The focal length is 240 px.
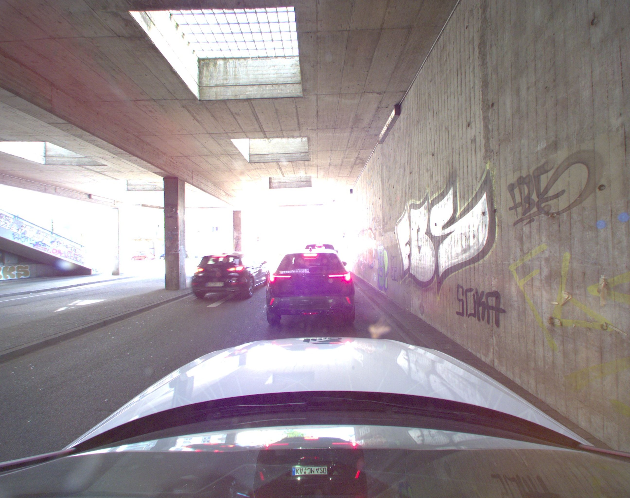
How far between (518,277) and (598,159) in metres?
1.18

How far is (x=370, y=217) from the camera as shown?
9.13m

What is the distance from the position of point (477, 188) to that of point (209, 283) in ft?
21.4

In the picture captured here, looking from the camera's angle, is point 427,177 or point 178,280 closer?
point 427,177

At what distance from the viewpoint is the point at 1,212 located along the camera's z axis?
10.3 metres

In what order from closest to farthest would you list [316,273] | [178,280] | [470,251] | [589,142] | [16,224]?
[589,142] < [470,251] < [316,273] < [178,280] < [16,224]

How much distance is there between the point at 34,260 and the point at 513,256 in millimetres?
21991

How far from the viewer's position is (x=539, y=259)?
2.19m

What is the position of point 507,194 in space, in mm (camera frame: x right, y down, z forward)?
(2025, -560, 2535)

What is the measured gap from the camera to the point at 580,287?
1849 millimetres

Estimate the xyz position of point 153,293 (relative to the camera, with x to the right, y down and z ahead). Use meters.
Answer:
(-5.58, 1.51, 7.95)

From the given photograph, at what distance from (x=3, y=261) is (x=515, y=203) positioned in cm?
2151

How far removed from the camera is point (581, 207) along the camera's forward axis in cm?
185

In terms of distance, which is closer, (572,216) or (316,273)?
(572,216)

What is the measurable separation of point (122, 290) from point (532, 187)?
12.5m

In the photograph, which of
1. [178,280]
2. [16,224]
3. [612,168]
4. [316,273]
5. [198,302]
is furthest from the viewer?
[16,224]

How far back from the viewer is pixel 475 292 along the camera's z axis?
309 centimetres

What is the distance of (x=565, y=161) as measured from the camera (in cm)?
195

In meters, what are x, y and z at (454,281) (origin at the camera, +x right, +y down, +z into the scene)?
(2.05, 0.50, 3.56)

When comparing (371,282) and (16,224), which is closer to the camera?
(371,282)

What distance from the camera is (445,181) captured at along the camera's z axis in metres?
3.74

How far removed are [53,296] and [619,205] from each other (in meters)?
13.8

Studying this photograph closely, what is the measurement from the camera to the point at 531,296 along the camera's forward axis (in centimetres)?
228
